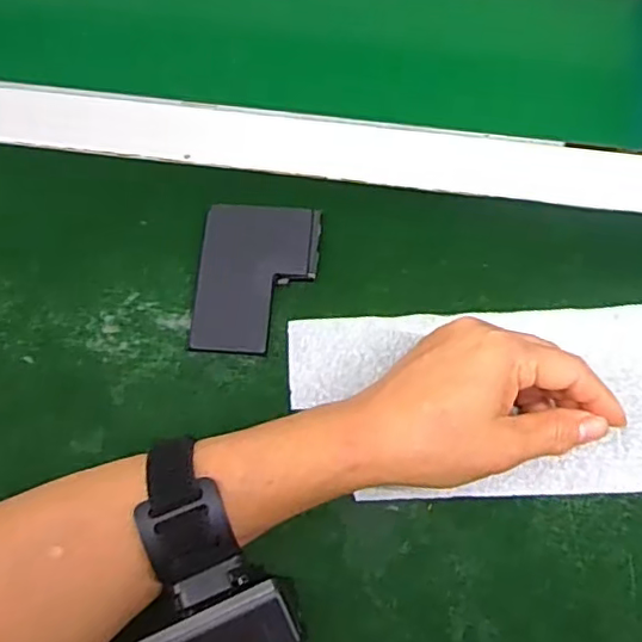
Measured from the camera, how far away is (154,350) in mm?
371

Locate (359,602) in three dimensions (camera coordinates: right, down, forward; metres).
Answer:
(0.019, 0.134, 0.325)

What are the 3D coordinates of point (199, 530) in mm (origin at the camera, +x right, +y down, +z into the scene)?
(-50, 86, 279)

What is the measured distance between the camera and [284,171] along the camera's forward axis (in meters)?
0.411

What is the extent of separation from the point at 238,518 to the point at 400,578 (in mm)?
95

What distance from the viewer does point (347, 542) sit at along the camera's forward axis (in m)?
0.333

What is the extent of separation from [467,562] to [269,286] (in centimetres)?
17.6

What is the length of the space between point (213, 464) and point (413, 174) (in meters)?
0.218

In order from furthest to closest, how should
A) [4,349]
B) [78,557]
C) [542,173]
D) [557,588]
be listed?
1. [542,173]
2. [4,349]
3. [557,588]
4. [78,557]

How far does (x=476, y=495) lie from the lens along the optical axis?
13.56 inches

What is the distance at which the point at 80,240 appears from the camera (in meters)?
0.394

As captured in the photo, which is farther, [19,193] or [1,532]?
[19,193]

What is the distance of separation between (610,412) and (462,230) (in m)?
0.133

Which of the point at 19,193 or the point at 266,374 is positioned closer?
the point at 266,374

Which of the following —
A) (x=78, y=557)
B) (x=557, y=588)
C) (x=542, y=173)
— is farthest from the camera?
(x=542, y=173)

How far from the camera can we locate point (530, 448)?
1.004 feet

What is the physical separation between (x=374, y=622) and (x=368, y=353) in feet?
0.440

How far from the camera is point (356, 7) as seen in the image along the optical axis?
508 mm

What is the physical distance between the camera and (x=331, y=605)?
323 mm

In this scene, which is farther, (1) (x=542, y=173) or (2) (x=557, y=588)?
(1) (x=542, y=173)

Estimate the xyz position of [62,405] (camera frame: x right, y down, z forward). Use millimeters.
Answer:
(-136, 44, 359)

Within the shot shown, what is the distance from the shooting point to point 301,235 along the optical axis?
1.274 feet

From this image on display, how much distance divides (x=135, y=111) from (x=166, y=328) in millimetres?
148
